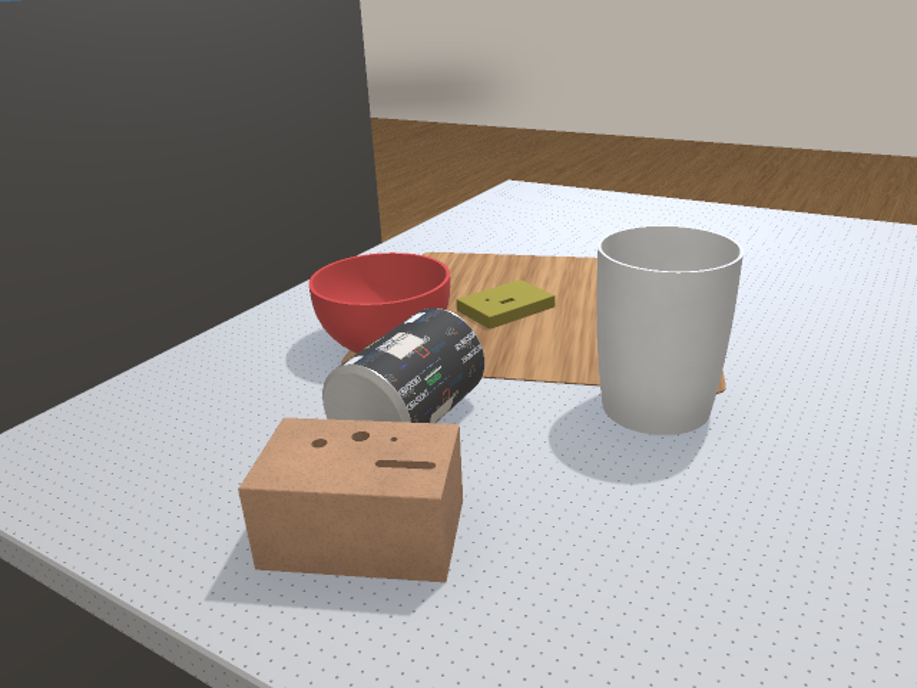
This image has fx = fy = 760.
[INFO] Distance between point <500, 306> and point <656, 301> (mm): 251 mm
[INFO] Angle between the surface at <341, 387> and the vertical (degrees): 0 degrees
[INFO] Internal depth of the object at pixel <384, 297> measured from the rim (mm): 58 mm
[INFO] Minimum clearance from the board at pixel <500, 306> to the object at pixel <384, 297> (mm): 35 mm
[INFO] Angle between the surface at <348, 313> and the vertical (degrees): 2 degrees
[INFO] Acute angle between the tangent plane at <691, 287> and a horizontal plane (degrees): 90 degrees
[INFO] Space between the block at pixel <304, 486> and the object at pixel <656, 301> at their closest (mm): 133 mm
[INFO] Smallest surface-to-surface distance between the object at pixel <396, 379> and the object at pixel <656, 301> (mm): 84 mm
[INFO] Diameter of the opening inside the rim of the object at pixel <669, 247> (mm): 92 mm
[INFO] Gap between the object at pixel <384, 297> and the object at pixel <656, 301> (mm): 144 mm
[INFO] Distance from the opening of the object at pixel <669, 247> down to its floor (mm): 121 mm
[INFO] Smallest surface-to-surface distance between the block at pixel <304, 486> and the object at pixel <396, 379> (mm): 23 mm
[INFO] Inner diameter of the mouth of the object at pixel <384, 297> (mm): 117 mm
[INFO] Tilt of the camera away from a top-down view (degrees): 63 degrees
